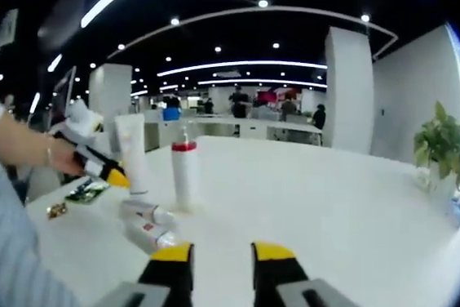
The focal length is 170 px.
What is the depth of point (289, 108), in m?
3.753
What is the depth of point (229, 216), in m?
0.312
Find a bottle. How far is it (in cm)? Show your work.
Position in the image: (184, 153)
Opposite edges: (173, 170), (198, 167)
Size in pixels = sqrt((198 - 173)^2 + (170 - 167)^2) = 25 px
Real size ≈ 4.5 cm
Depth = focal length * real size / size in pixels = 170 * 4.5 / 25 = 30.6 cm
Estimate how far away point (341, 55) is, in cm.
167.3
